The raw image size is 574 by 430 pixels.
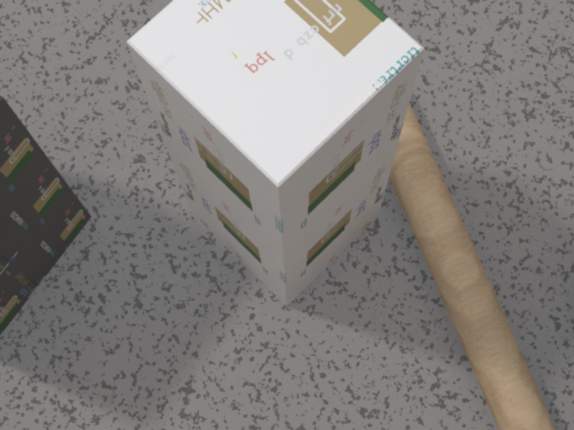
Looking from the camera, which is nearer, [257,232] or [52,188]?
[257,232]

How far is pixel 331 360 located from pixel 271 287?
0.153ft

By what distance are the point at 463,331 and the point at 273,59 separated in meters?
0.212

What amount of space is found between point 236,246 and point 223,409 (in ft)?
0.264

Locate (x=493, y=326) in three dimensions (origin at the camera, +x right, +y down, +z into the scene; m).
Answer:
(0.097, 0.052, 0.483)

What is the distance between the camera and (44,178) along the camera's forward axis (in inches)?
17.46

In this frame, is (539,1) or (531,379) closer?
(531,379)

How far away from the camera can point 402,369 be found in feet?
1.652

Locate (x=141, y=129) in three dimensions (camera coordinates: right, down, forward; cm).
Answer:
(-7.6, -4.5, 53.9)

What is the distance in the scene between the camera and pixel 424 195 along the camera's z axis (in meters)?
0.501

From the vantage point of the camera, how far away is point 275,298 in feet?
1.686

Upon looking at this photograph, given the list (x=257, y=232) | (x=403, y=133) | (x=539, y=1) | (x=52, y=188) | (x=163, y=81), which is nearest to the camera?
(x=163, y=81)

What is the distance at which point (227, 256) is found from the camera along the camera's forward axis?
52.0 centimetres

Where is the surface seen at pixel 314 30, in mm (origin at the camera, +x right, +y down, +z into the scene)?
(9, -59, 330)

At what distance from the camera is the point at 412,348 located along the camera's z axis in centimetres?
50.6

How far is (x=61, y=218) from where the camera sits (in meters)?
0.489

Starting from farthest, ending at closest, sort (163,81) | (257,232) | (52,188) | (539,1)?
(539,1) > (52,188) > (257,232) > (163,81)

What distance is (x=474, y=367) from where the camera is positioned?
0.487 m

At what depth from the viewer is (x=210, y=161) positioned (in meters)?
0.374

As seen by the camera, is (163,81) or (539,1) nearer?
(163,81)

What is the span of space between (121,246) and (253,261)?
7.9 centimetres

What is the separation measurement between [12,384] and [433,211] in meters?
0.222

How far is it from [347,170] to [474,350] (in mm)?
149
